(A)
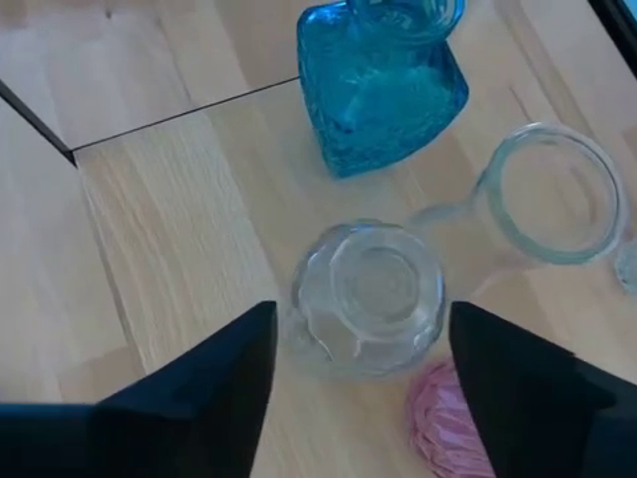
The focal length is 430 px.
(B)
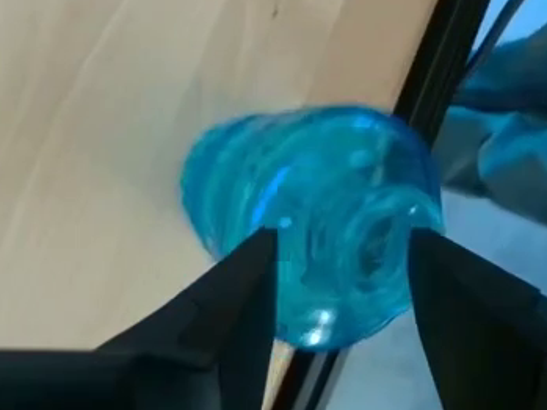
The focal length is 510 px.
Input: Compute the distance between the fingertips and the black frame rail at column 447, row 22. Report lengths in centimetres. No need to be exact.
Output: about 17 cm
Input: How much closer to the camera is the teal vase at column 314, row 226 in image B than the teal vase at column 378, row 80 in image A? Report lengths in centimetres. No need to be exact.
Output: 6 cm
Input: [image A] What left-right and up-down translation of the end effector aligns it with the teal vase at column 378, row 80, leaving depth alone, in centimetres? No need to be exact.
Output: 1 cm to the right, 6 cm up
